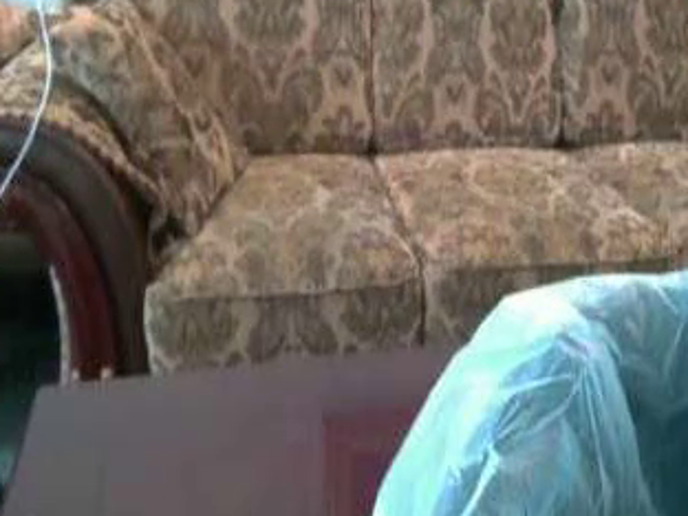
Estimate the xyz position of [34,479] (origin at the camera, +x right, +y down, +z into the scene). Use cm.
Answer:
(-33.7, 18.3, 79.7)

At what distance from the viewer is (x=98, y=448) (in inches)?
33.09

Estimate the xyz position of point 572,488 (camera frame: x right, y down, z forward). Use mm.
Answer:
(74, 56, 222)

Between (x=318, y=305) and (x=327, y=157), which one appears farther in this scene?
(x=327, y=157)

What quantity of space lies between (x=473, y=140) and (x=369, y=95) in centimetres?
28.6

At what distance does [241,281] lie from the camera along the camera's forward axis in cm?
133.8

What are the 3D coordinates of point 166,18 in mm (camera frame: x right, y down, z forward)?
(-406, -411, 1766)

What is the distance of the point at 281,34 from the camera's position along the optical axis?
5.970 ft

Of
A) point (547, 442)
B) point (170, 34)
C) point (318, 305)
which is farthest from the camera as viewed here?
point (170, 34)

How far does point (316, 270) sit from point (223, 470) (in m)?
0.59

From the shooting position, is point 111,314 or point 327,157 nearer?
point 111,314

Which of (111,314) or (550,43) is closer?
(111,314)

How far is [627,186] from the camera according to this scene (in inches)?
67.71

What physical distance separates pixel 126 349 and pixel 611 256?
0.96m

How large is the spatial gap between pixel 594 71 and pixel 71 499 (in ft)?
5.30

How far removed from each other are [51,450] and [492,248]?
877 millimetres

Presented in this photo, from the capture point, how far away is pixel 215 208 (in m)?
1.53

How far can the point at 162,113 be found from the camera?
144.8cm

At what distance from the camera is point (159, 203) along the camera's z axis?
4.591ft

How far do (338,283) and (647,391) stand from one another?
1.10m

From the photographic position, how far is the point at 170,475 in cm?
79.5

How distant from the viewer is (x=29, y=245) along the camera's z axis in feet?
4.32

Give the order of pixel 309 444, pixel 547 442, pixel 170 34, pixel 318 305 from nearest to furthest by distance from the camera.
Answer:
pixel 547 442, pixel 309 444, pixel 318 305, pixel 170 34
